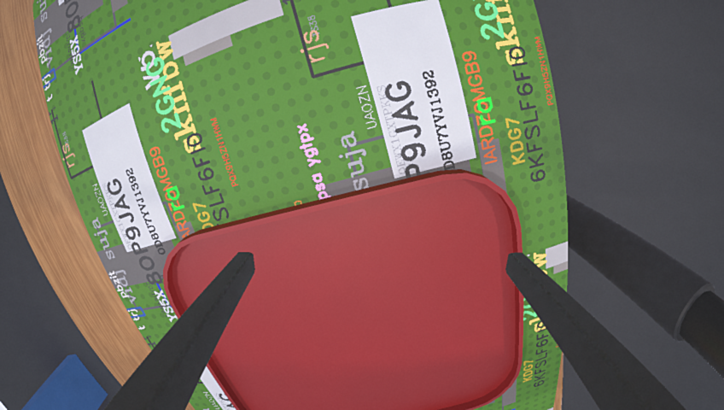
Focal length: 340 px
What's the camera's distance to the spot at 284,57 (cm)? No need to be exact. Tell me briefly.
The depth is 21 cm.
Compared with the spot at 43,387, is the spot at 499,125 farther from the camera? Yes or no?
No.
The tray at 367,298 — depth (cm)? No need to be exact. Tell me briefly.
26 cm, roughly.
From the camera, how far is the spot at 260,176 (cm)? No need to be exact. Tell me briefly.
I'd say 23 cm.
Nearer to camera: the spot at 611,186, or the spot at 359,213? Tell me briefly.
The spot at 359,213 is nearer the lens.
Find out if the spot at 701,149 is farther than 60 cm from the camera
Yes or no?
Yes.
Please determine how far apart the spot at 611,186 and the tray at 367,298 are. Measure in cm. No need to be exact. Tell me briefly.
approx 123 cm
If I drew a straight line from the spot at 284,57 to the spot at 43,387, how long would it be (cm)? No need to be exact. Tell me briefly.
Best guess: 208 cm.
